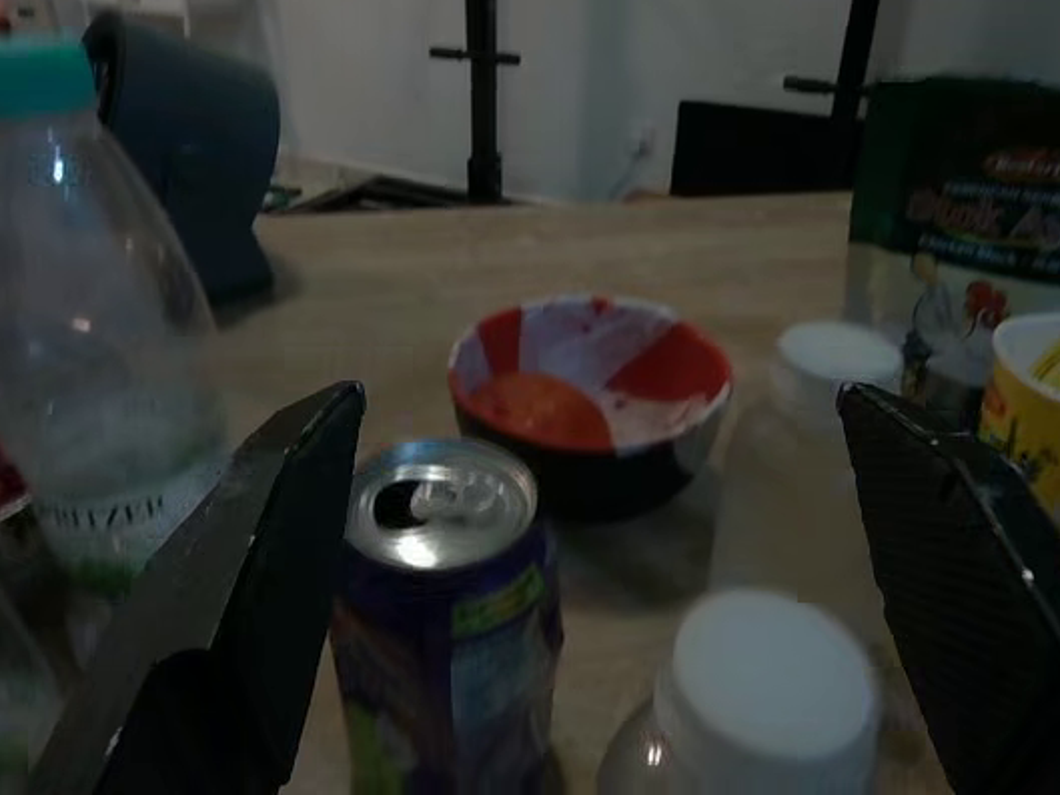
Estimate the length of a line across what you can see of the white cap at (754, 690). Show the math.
Physical span ≈ 3.9 cm
Edges: (656, 688), (876, 694)
Span in pixels = √((876 − 656)² + (694 − 688)²) = 220 px
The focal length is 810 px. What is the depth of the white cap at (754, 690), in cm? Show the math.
Depth = focal length × physical span / span in pixels = 810 × 3.9 / 220 = 14.4 cm
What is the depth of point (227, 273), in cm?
52.4
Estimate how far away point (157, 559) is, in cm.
7.1
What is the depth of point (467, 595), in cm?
19.7
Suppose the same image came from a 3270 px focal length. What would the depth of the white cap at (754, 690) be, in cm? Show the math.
Depth = focal length × physical span / span in pixels = 3270 × 3.9 / 220 = 58.0 cm
